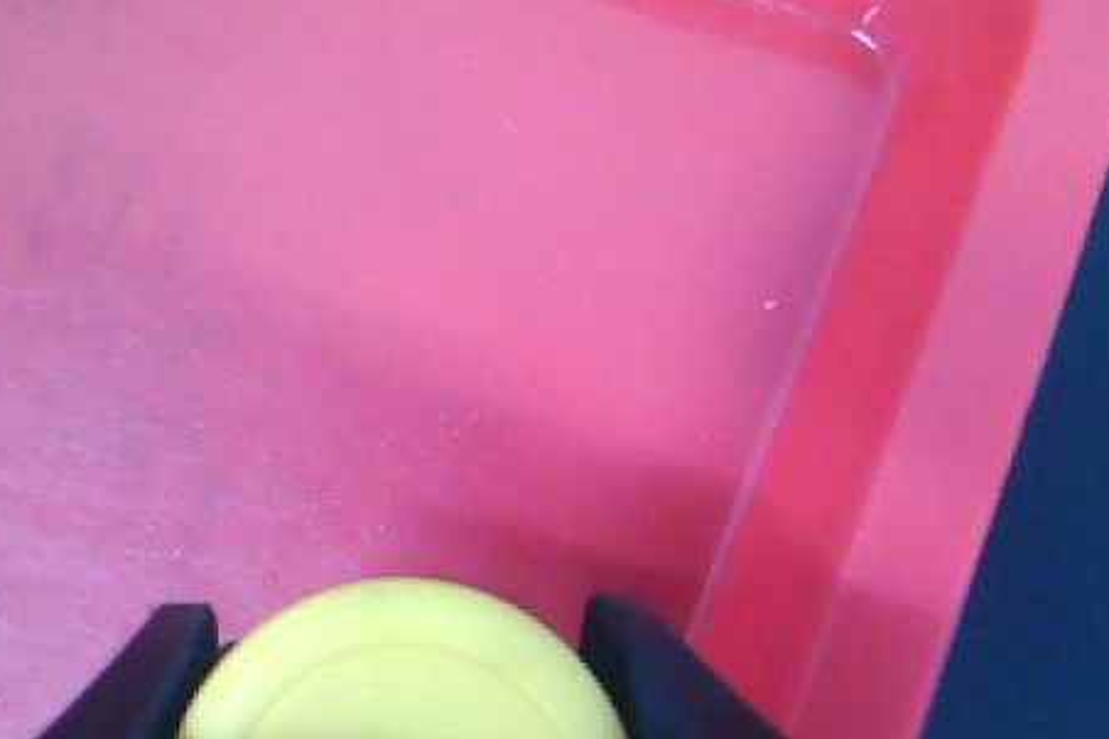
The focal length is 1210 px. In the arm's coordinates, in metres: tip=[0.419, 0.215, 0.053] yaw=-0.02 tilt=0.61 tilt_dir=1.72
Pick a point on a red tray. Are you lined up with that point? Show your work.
Red tray: at (239, 224)
Spot straight below the gripper: (398, 690)
Offset right in the image ~ -0.035 m
Offset up in the image ~ 0.075 m
Image right, in the arm's axes = (cos(yaw), sin(yaw)) = (cos(-0.02), sin(-0.02)) = (1.000, -0.020)
Image up, in the arm's axes = (-sin(yaw), cos(yaw)) = (0.020, 1.000)
Move = offset right * image right + offset up * image up = -0.035 * (1.000, -0.020) + 0.075 * (0.020, 1.000) = (-0.034, 0.076) m
New position = tip + move = (0.419, 0.215) + (-0.034, 0.076) = (0.385, 0.291) m
Distance to move = sqrt((-0.034)**2 + 0.076**2) = 0.083 m
Lined up (within 0.02 m)? 0.083 >= 0.02, so no
